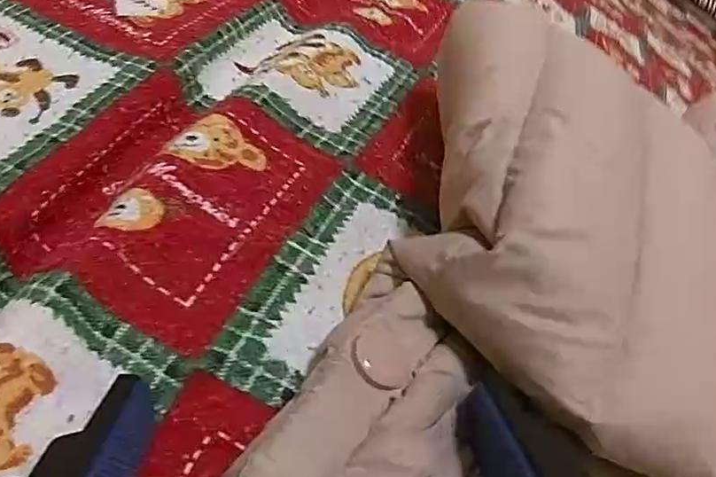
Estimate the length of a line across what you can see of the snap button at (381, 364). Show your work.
Actual span ~ 1.5 cm
Edges: (355, 338), (403, 386)
Span in pixels = sqrt((403 - 355)**2 + (386 - 338)**2) = 68 px
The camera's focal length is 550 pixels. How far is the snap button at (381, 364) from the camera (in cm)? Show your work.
Depth = focal length * actual span / span in pixels = 550 * 1.5 / 68 = 12.1 cm
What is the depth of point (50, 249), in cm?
13.7
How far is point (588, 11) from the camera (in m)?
0.477
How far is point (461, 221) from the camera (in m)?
0.134
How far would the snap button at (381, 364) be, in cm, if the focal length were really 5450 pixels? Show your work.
Depth = focal length * actual span / span in pixels = 5450 * 1.5 / 68 = 120.2 cm
